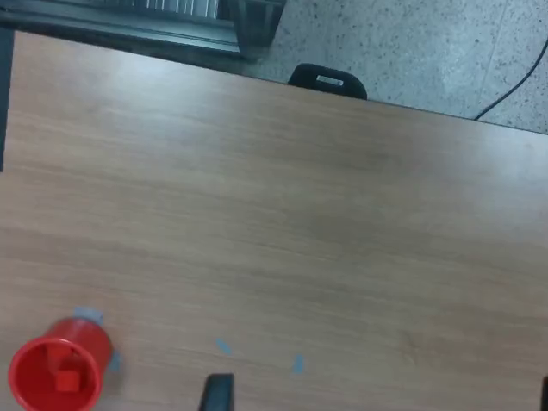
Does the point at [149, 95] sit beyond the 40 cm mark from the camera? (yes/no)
yes

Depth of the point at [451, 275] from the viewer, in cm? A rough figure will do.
around 62 cm

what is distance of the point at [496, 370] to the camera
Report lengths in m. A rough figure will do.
around 0.65 m

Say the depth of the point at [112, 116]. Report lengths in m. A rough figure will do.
around 0.57 m

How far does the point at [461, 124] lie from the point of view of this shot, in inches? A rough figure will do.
around 23 in

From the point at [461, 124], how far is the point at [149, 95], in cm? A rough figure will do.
around 34 cm

